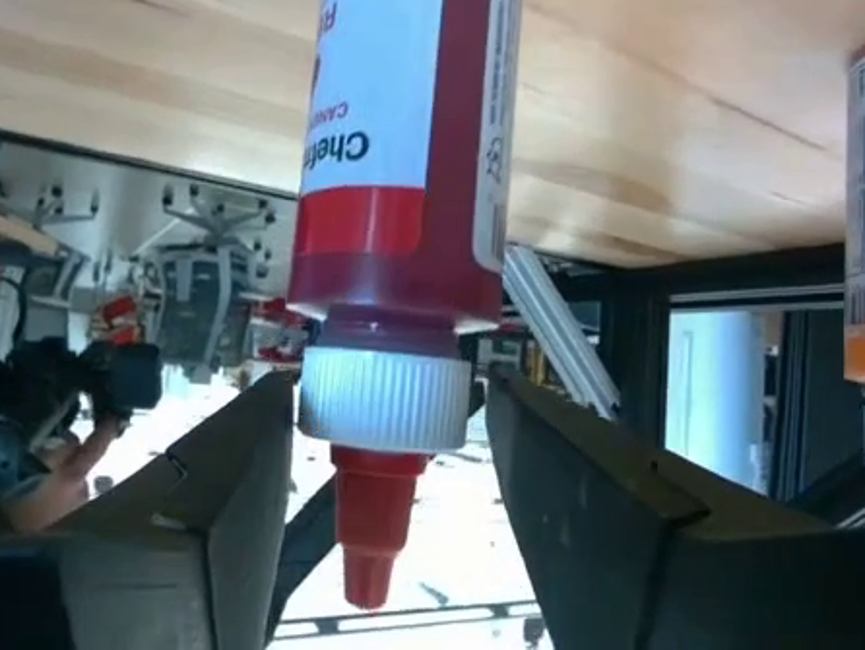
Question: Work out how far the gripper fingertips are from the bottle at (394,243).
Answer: Close to 3 cm.

